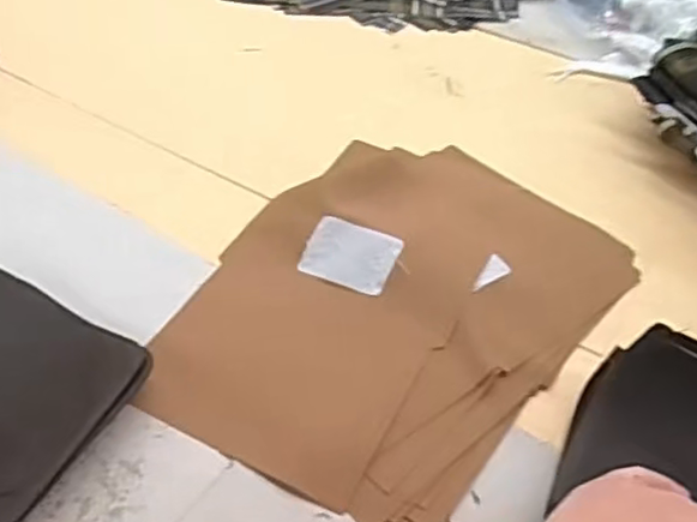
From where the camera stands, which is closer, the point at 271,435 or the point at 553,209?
the point at 271,435

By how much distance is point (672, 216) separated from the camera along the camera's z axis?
0.623 metres

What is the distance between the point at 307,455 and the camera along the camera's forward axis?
45.9 centimetres

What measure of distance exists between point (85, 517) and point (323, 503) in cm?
13.3

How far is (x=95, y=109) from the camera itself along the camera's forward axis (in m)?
0.706

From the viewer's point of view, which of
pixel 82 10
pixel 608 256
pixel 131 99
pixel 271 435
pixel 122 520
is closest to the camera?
pixel 122 520

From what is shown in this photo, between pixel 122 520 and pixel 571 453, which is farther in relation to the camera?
pixel 571 453

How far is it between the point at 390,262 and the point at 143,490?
229 mm

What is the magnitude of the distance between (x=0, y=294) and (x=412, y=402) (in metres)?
0.274

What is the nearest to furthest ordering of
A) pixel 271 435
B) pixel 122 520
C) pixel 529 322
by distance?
pixel 122 520 → pixel 271 435 → pixel 529 322

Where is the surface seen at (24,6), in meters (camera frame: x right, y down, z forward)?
(-0.361, -0.283, 0.819)

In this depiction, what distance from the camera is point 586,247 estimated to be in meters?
0.602

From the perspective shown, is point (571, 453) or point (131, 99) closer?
point (571, 453)

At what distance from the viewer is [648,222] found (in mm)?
619

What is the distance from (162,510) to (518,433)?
0.719 feet

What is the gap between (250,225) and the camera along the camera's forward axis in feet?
1.951

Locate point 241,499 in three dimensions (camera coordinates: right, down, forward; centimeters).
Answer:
(-6.2, 13.7, 44.0)

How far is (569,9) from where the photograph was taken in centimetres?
84.2

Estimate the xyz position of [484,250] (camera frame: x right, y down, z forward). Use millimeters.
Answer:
(98, -8, 567)

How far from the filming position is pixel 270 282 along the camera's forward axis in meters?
0.547

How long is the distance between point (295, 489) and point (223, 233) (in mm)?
219

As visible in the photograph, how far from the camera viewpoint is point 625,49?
0.780 metres

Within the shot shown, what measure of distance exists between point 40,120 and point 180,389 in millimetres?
335
